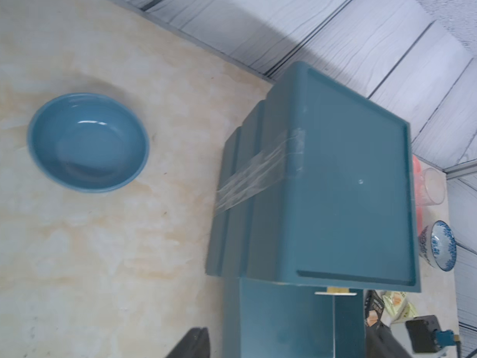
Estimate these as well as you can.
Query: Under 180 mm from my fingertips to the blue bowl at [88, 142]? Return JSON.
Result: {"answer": false}
